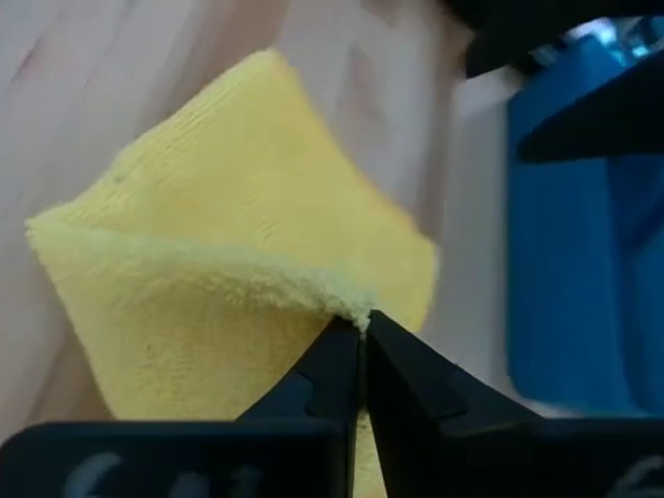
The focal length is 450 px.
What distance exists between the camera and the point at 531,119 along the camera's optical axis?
12.91 inches

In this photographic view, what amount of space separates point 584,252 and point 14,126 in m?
0.28

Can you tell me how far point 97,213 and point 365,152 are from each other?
14.9 cm

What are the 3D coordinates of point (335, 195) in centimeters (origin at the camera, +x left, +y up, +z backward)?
(-0.1, 2.6, -21.7)

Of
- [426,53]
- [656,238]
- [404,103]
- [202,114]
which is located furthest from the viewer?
[656,238]

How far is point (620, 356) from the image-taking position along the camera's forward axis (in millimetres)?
223

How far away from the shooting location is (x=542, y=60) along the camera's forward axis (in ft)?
1.14

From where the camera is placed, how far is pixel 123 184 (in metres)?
0.16

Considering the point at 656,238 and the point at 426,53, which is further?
the point at 656,238

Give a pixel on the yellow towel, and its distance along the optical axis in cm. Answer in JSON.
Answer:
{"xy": [332, 299], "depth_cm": 10.5}

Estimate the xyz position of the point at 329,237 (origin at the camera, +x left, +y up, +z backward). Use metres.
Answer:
(0.001, 0.005, -0.212)

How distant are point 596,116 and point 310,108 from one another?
0.395 ft

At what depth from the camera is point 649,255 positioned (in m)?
0.40

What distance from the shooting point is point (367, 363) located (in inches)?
3.59

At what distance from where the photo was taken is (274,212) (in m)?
0.20

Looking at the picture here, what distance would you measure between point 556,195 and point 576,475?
28.2cm

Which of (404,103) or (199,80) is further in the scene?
(404,103)

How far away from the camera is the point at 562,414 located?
286 mm
